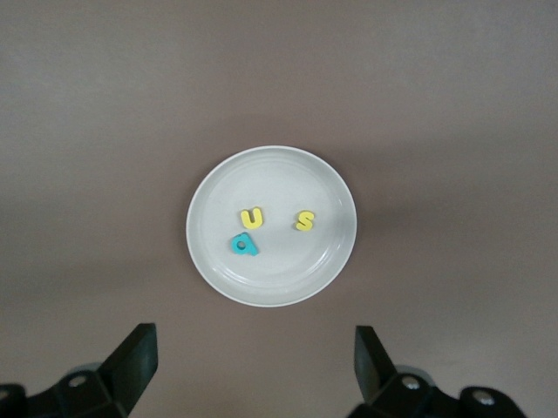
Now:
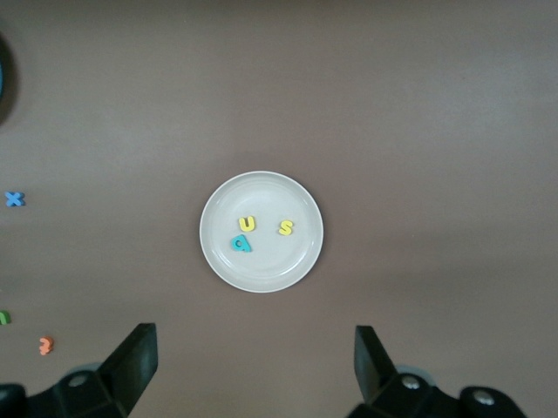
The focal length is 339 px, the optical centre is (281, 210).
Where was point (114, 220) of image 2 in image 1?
[54, 220]
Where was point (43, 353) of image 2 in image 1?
out of view
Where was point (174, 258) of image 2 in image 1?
[150, 267]
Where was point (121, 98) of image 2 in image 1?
[39, 27]
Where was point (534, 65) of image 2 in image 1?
out of view
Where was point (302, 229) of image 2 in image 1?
[326, 222]
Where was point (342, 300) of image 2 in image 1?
[372, 304]
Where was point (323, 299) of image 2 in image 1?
[349, 305]
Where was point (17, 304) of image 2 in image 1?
out of view
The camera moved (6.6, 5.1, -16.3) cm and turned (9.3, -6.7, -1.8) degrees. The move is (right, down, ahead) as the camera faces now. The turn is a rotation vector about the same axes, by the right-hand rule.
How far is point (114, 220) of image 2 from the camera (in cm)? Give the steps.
Match in image 1: (54, 220)
Lens distortion: small
With the camera's turn undone = (54, 220) rotated by (-9.3, 6.7, 1.8) degrees = (103, 267)
Disparity in y = 267 - 220 = 47 px
Pixels from centre = 267 - 210 = 57 px
Depth = (focal length * move down - pixels from centre * move ahead) / disparity = (339 * 5.1 - 57 * (-16.3)) / 47 = (1728.9 - (-929.1)) / 47 = 2658 / 47 = 56.6 cm
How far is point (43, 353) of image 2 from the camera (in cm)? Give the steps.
Match in image 1: out of view, so can't triangulate
Depth by eye ≈ 59.2 cm
